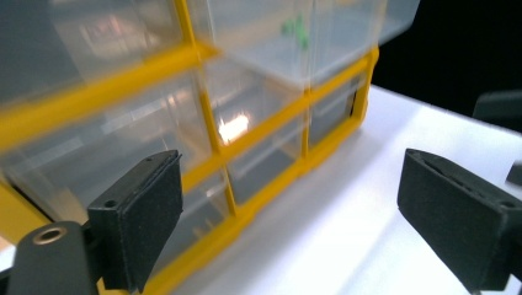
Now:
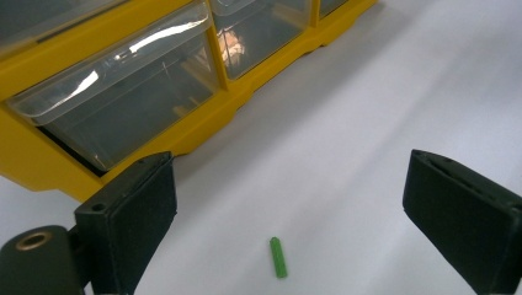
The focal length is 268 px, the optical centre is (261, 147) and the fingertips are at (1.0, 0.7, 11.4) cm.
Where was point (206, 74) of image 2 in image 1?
[220, 201]
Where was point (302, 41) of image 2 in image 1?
[294, 169]
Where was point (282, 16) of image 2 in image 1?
[280, 147]
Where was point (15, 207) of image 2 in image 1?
out of view
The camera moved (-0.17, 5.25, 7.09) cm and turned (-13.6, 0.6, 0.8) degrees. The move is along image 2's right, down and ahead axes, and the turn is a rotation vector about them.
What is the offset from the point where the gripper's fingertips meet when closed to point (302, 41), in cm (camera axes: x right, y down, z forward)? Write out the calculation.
Same point in image 1: (294, 169)
Lens distortion: small
Without the rotation = (294, 169) rotated by (13.6, -0.6, -0.8) degrees = (291, 105)
Shift in y = 105 - 41 = 64 px
Pixels from centre = 105 - 147 = -42 px
Depth = (focal length × move down - pixels from centre × move ahead) / shift = (268 × 5.25 - (-42) × 7.09) / 64 = (1407 - (-297.78)) / 64 = 1704.78 / 64 = 26.6 cm
Right of the camera = (x - centre x) × depth / focal length = (302 - 261) × 26.6 / 268 = 4.1 cm
Down from the camera = (y - centre y) × depth / focal length = (41 - 147) × 26.6 / 268 = -10.5 cm
From the fingertips = (right, down, depth) - fingertips = (4.1, -10.5, 26.6) - (1.0, 0.7, 11.4) = (3.1, -11.2, 15.2) cm
Is that point where the fingertips would close? no
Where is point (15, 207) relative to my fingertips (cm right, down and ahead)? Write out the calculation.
Same point in image 1: out of view, so can't triangulate
Estimated depth ≈ 21.1 cm
Right of the camera ≈ -19.6 cm
Down from the camera ≈ 4.7 cm
From the fingertips = (right, down, depth) - fingertips = (-19.6, 4.7, 21.1) - (1.0, 0.7, 11.4) = (-20.6, 4.0, 9.7) cm
Is that point where the fingertips would close? no
